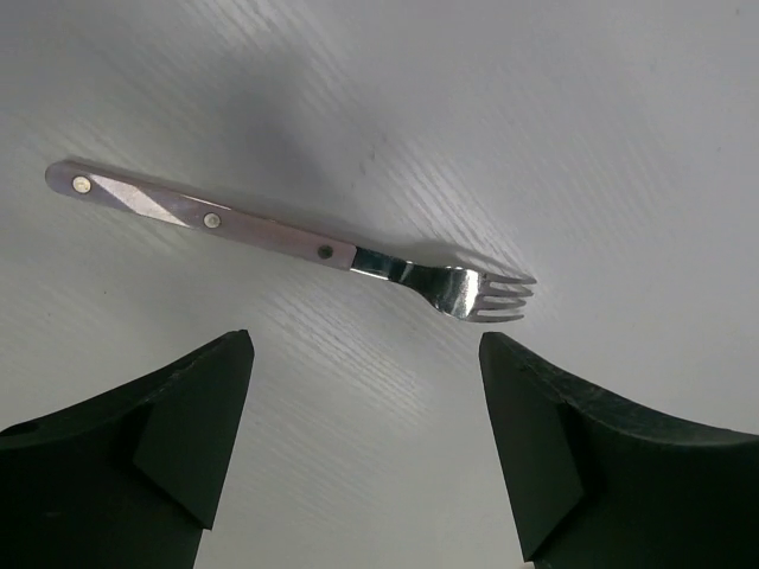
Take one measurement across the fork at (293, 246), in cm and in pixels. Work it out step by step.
Real span: about 21.0 cm
Edge pixels: (48, 183), (522, 305)
Span in pixels = sqrt((522 - 48)^2 + (305 - 183)^2) = 489 px
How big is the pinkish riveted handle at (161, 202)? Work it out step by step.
Real span: about 11.6 cm
Edge pixels: (47, 172), (354, 255)
Span in pixels = sqrt((354 - 47)^2 + (255 - 172)^2) = 318 px
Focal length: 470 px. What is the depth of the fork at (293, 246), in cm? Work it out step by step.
Distance from the camera = focal length * real span / span in pixels = 470 * 21.0 / 489 = 20.2 cm
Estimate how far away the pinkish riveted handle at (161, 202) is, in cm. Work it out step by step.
Distance from the camera = focal length * real span / span in pixels = 470 * 11.6 / 318 = 17.1 cm
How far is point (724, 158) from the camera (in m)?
0.228
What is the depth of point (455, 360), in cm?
24.2
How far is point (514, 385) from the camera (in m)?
0.118
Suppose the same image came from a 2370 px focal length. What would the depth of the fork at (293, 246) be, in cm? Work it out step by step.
Distance from the camera = focal length * real span / span in pixels = 2370 * 21.0 / 489 = 101.8 cm
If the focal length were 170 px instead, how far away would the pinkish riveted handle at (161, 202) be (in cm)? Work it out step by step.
Distance from the camera = focal length * real span / span in pixels = 170 * 11.6 / 318 = 6.2 cm
